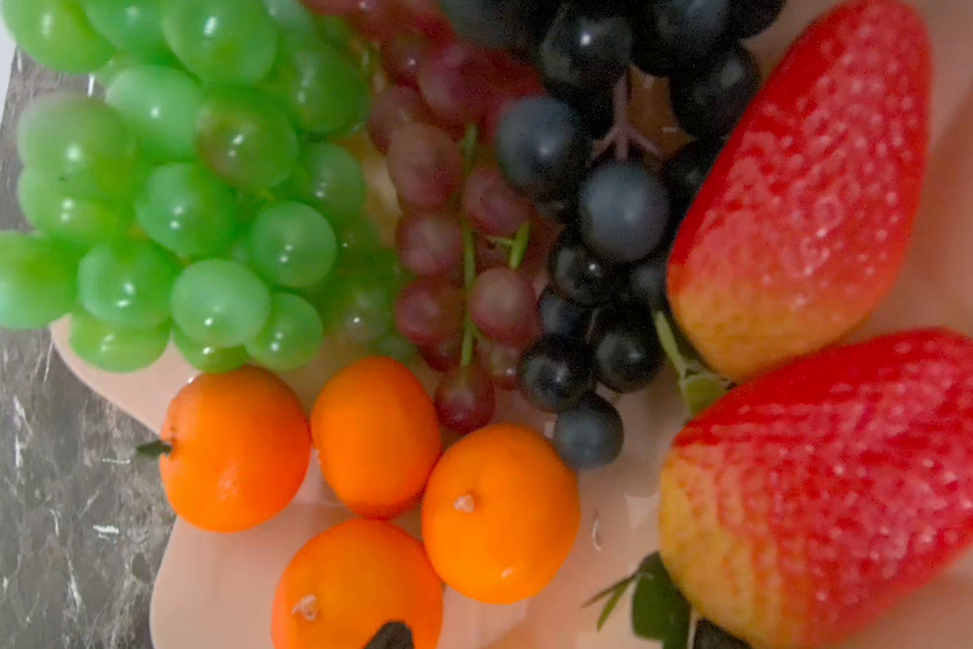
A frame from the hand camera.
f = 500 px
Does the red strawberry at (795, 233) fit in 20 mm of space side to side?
nope

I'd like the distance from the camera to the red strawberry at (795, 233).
7.5 cm

